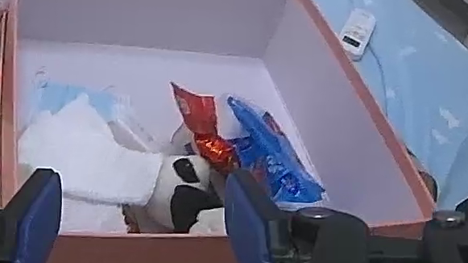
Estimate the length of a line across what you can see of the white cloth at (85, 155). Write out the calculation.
Actual span ~ 11.2 cm
Edge pixels: (37, 117), (146, 203)
Apparent span = sqrt((146 - 37)**2 + (203 - 117)**2) = 139 px
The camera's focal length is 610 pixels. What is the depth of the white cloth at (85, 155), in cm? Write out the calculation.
Distance = focal length * actual span / apparent span = 610 * 11.2 / 139 = 49.2 cm
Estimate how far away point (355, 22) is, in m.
0.83
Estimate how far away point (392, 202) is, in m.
0.45
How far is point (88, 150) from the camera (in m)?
0.47
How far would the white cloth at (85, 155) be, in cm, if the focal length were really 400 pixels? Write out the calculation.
Distance = focal length * actual span / apparent span = 400 * 11.2 / 139 = 32.2 cm
